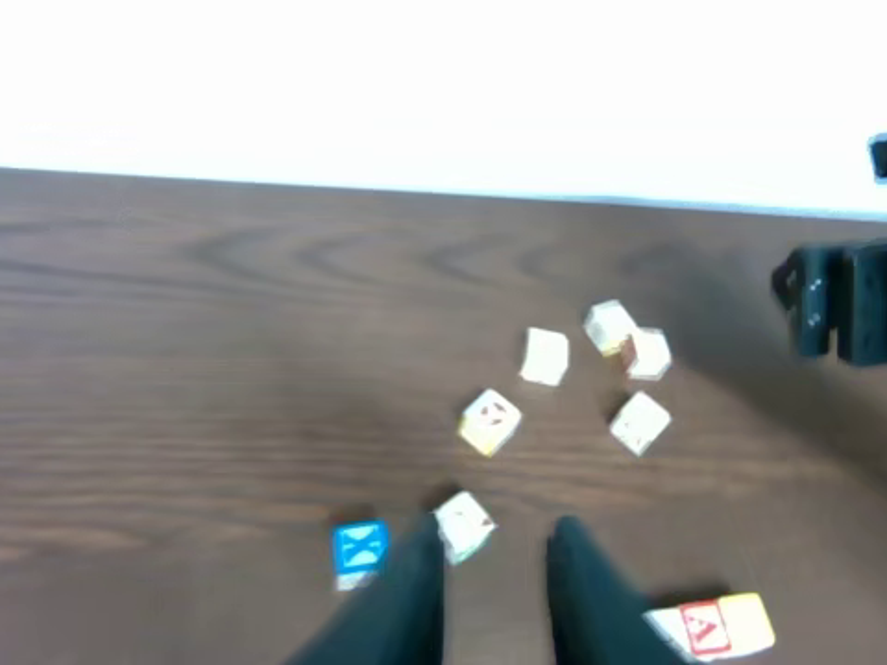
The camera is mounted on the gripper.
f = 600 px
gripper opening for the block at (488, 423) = 41 mm
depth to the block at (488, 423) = 431 mm
